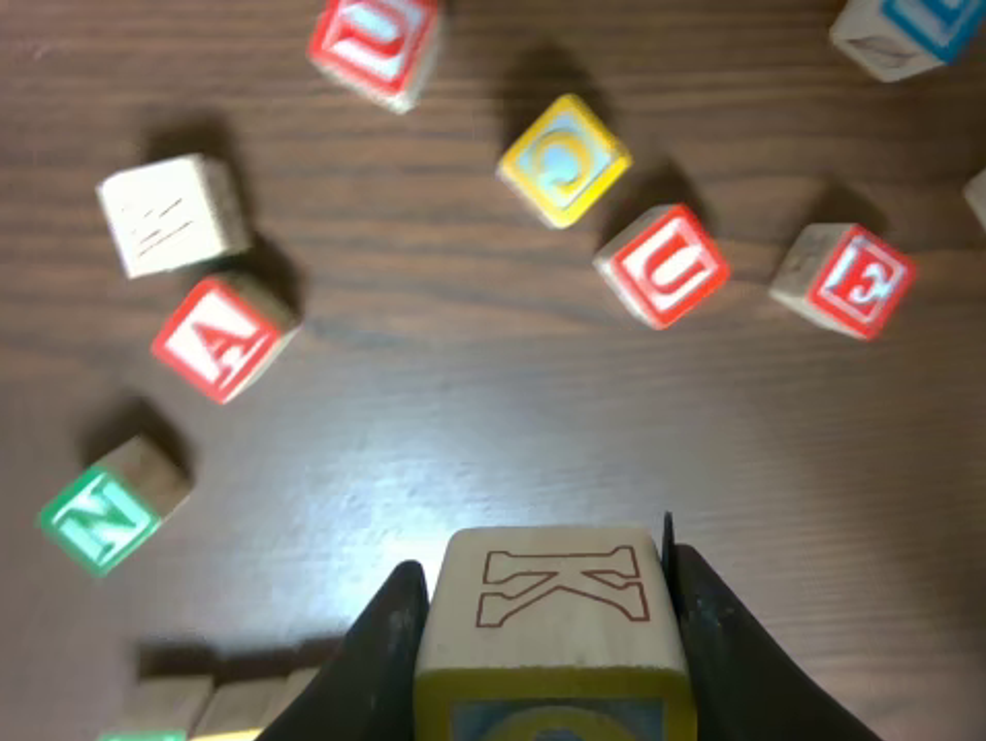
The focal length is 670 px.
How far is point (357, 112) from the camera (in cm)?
22.9
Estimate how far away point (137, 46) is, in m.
0.219
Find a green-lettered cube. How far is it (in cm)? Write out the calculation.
Position in the image: (116, 504)
Edge pixels: (85, 475), (147, 536)
Apparent span = √((147 - 85)² + (536 - 475)²) = 87 px
Real span ≈ 2.8 cm
Depth = focal length · real span / apparent span = 670 · 2.8 / 87 = 21.6 cm
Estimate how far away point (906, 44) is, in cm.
21.4
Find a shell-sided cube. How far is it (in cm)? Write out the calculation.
Position in the image: (551, 661)
Edge pixels: (423, 634), (677, 634)
Apparent span = 677 - 423 = 254 px
Real span ≈ 2.8 cm
Depth = focal length · real span / apparent span = 670 · 2.8 / 254 = 7.4 cm
